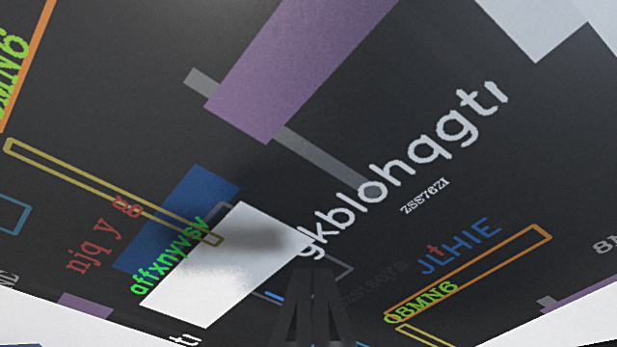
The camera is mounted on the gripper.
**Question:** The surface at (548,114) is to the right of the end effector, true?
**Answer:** yes

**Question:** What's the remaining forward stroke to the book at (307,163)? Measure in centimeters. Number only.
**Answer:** 1.4

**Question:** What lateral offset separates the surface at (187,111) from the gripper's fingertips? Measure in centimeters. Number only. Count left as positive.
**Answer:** 2.7

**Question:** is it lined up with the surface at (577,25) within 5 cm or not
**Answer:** no

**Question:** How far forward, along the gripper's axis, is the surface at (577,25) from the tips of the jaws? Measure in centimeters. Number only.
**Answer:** 1.4

